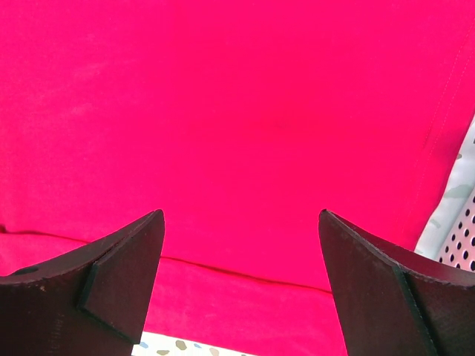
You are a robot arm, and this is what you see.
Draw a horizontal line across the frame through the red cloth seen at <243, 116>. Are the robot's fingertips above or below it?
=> Below
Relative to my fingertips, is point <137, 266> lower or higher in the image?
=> Lower
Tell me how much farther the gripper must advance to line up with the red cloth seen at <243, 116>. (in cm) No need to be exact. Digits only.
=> 9
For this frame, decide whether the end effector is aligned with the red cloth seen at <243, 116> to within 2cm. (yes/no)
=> Yes
